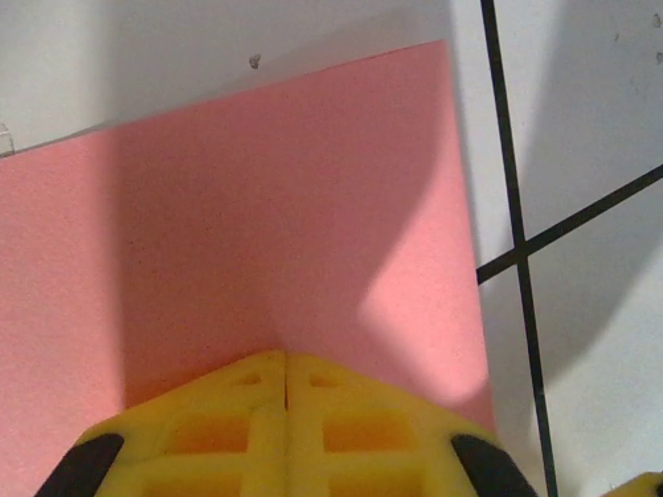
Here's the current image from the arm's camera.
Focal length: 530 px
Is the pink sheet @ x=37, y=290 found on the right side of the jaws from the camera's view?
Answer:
No
